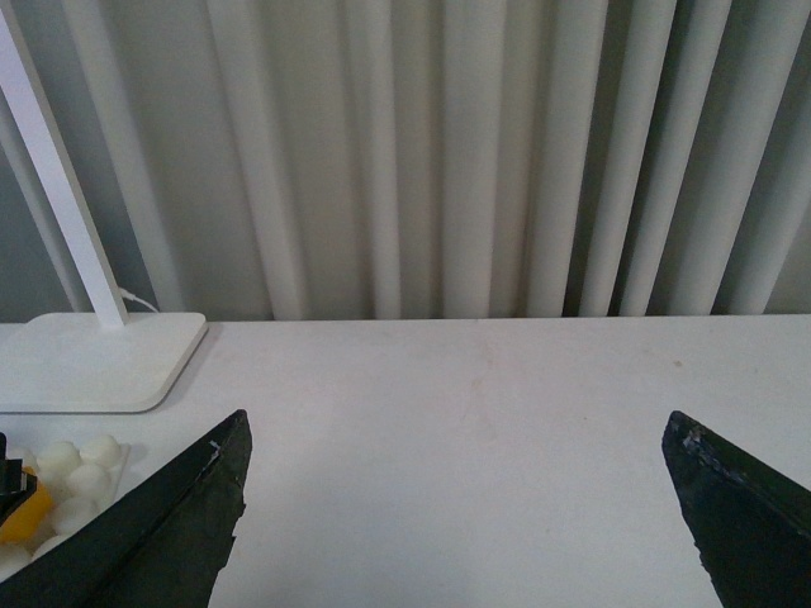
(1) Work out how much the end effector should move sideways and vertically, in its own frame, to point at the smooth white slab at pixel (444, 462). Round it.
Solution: 2 cm right, 24 cm down
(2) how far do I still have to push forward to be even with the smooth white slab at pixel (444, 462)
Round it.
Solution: 22 cm
